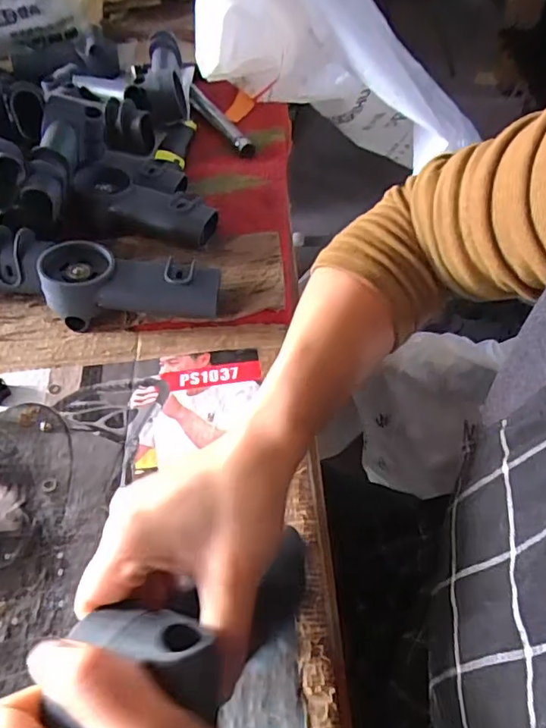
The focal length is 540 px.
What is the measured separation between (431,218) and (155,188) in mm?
406

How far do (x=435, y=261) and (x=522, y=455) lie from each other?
0.129 metres

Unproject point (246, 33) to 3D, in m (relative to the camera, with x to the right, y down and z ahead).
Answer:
(-0.032, -0.405, 0.668)

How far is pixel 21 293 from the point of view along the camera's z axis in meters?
0.546

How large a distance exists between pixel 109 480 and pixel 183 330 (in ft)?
0.522

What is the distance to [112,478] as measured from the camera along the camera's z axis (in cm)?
42.0

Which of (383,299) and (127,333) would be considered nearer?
(383,299)

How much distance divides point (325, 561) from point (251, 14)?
61.7 centimetres

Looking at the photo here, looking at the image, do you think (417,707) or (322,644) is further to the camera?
(417,707)

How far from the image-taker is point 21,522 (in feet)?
1.294

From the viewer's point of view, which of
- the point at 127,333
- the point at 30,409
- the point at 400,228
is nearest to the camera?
the point at 400,228

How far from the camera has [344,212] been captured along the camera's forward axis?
1936 mm

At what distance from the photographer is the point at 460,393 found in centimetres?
65.3

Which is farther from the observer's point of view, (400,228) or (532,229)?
(400,228)

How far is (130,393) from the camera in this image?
1.543ft

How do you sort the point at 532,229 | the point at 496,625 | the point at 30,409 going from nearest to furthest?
the point at 496,625, the point at 532,229, the point at 30,409

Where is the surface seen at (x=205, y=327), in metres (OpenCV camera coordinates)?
(-0.063, -0.034, 0.515)

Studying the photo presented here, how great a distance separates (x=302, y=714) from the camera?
1.002ft

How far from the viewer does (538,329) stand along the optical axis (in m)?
0.238

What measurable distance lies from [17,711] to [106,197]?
19.71 inches

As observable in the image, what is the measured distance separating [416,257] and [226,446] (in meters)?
0.204

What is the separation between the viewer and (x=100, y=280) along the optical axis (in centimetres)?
48.2

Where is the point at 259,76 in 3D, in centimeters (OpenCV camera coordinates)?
(-1.9, -41.3, 78.3)
